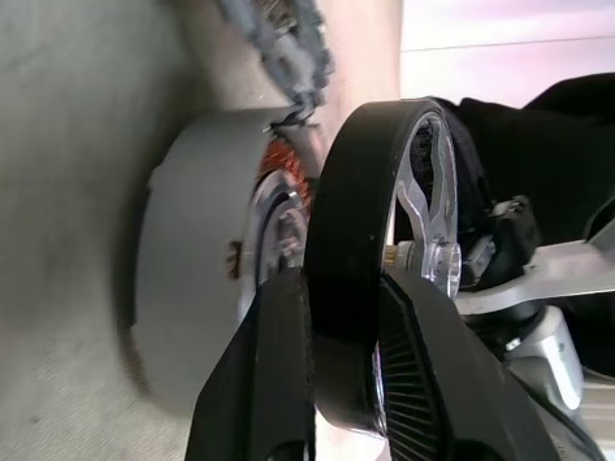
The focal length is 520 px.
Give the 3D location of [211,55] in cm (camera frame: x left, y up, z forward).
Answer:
(2.6, 4.8, 13.8)

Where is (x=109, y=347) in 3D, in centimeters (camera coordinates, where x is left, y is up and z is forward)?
(4.0, -2.4, 10.1)

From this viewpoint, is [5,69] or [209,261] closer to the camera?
[5,69]

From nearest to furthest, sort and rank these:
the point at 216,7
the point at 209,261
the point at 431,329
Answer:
the point at 431,329, the point at 209,261, the point at 216,7

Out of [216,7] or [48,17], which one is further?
[216,7]

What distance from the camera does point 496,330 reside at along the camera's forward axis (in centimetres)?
24.8

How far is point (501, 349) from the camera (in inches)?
9.80

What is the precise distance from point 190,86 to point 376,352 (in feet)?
0.263

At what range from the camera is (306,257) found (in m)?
0.099

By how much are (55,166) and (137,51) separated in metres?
0.035

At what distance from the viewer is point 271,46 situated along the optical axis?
0.135 meters

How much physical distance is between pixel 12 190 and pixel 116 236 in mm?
27

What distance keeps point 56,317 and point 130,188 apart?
31mm

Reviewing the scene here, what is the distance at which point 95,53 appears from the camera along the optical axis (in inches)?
3.74

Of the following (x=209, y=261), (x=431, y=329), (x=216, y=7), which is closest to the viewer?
(x=431, y=329)

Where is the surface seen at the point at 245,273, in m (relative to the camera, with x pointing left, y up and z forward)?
(0.012, -0.008, 0.096)

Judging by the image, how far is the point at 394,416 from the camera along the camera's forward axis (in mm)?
77

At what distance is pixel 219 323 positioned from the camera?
9.8cm

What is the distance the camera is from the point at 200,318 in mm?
99

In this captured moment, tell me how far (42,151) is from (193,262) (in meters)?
0.034

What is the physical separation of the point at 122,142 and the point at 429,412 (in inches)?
3.09

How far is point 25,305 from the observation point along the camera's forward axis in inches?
3.19

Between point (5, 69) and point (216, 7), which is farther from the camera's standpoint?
point (216, 7)
